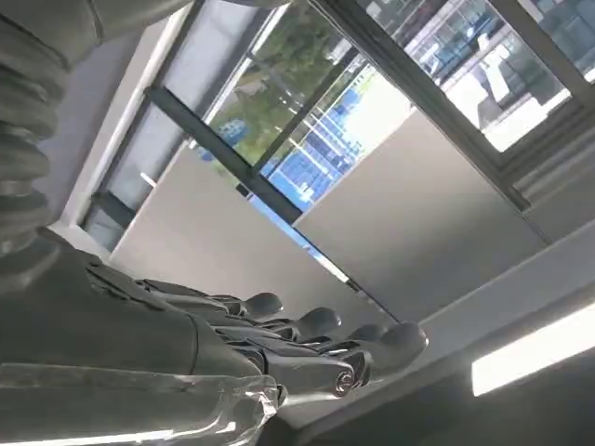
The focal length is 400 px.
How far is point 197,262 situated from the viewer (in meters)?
3.523

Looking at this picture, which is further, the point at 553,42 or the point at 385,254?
the point at 385,254

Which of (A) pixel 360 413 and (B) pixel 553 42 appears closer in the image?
(B) pixel 553 42

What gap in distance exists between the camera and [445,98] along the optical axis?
243.1 centimetres

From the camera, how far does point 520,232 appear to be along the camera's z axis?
2.612 metres

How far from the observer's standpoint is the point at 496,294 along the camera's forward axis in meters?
2.673

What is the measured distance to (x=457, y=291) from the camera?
2954 millimetres

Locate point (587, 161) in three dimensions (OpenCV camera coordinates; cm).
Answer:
(174.5, -37.4, 229.9)

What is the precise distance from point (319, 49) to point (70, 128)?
179.9cm

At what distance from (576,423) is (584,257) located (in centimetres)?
96.8

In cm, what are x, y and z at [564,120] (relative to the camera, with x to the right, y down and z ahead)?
(157.7, -60.8, 226.3)

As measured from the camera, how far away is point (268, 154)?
3.016m

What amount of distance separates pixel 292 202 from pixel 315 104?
0.776m

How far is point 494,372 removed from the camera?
1.722 meters

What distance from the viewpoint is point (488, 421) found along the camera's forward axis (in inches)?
97.07

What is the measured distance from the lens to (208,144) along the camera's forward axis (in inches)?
122.82

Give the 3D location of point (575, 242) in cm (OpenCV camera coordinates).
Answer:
(170.8, 11.7, 234.4)

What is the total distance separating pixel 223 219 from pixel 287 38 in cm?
142.7

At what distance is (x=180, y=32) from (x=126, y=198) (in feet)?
5.497

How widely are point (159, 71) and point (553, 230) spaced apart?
295.0 cm
